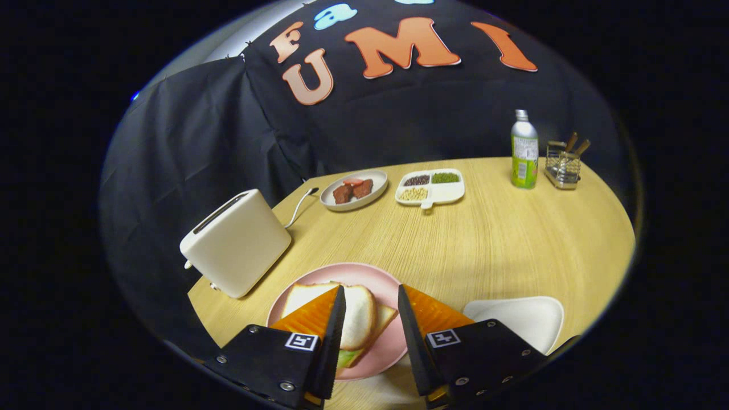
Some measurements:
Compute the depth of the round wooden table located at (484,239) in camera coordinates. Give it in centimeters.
Close to 24.6 centimeters.
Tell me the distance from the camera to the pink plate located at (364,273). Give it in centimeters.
About 24.3 centimeters from the camera.
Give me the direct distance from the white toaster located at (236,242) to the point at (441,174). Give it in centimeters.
Roughly 47.9 centimeters in a straight line.
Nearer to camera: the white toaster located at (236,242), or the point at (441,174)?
The white toaster located at (236,242) is the nearer one.
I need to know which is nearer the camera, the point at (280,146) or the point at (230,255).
The point at (230,255) is closer.
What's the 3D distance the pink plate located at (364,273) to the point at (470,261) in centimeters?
~14.9 centimeters
